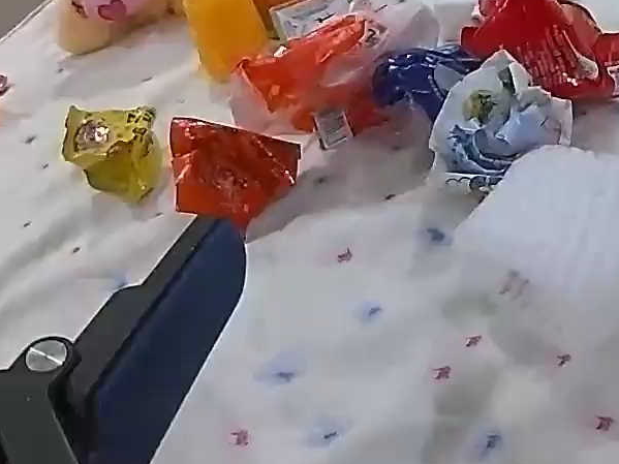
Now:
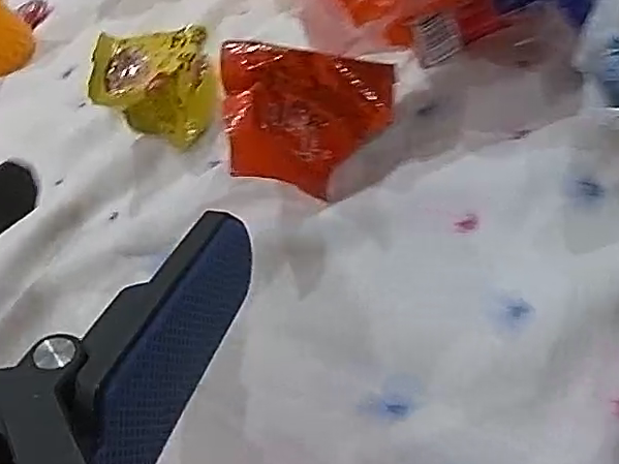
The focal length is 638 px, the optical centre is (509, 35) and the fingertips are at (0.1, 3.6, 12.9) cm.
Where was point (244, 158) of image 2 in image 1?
[187, 203]
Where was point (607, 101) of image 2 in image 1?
[445, 170]
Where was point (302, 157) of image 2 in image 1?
[228, 208]
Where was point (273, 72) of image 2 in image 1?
[209, 142]
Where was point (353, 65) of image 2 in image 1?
[268, 142]
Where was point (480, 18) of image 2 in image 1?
[364, 112]
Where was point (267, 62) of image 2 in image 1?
[204, 134]
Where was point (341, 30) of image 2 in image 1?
[260, 115]
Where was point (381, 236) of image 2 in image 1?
[281, 264]
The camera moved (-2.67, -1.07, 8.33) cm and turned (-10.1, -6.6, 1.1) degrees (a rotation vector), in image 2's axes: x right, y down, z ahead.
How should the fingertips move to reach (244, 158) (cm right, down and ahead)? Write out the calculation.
Same point in image 1: (187, 203)
Lens distortion: too large to triangulate
Estimated depth ≈ 19.9 cm
Right of the camera ≈ -8.9 cm
Down from the camera ≈ 4.2 cm
Offset = (right, down, depth) − fingertips = (-8.9, 4.2, 19.9) − (0.1, 3.6, 12.9) = (-9.0, 0.6, 7.0) cm
Would the fingertips close on that exact spot? no
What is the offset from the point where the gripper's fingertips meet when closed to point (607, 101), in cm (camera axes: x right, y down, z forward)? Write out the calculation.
Same point in image 1: (445, 170)
Lens distortion: small
Corrected for the turn = (445, 170) rotated by (10.1, 6.6, -1.1) degrees = (521, 56)
Disparity in x = 521 − 607 = -86 px
Pixels from centre = 521 − 509 = 12 px
Depth = (focal length × move right − pixels from centre × move ahead) ÷ disparity = (638 × (-2.67) − 12 × 8.33) ÷ (-86) = (-1703.46 − 99.96) ÷ (-86) = -1803.42 ÷ (-86) = 21.0 cm
Right of the camera = (x − centre x) × depth ÷ focal length = (607 − 509) × 21.0 ÷ 638 = 3.2 cm
Down from the camera = (y − centre y) × depth ÷ focal length = (101 − 35) × 21.0 ÷ 638 = 2.2 cm
Offset = (right, down, depth) − fingertips = (3.2, 2.2, 21.0) − (0.1, 3.6, 12.9) = (3.1, -1.4, 8.1) cm
Would the fingertips close on that exact spot? no
